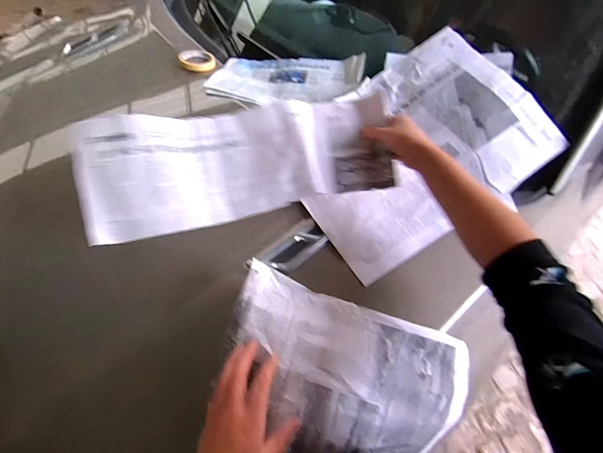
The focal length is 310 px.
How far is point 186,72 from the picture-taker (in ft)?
2.699

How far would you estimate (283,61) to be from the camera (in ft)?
2.743

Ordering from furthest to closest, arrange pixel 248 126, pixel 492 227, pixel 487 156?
pixel 487 156 → pixel 248 126 → pixel 492 227

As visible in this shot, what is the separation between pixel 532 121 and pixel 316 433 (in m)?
0.711

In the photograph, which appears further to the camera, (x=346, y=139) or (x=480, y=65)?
(x=480, y=65)

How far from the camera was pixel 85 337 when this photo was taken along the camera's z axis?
0.507m

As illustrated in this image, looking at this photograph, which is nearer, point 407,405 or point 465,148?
point 407,405

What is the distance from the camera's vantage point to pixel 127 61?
2.851ft

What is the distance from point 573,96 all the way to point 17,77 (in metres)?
1.381

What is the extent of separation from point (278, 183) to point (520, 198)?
0.523m

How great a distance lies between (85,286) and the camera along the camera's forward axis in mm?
535

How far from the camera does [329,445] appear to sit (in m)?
0.405

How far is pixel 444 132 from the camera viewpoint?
65.1cm

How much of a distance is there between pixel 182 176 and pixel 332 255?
0.282m

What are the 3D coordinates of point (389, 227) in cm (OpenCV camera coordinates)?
(16.3, 0.1, 57.9)

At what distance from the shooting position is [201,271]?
0.553m

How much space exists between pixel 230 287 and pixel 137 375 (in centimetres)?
19.2

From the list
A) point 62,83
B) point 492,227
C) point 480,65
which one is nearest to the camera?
point 492,227

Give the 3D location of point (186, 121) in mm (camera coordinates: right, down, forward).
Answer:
(-187, -170, 508)

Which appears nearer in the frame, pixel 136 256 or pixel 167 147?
pixel 167 147

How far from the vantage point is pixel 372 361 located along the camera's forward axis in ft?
1.490

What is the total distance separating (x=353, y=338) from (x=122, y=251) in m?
0.425

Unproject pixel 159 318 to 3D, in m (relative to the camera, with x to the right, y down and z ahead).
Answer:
(-0.236, 0.153, 0.523)
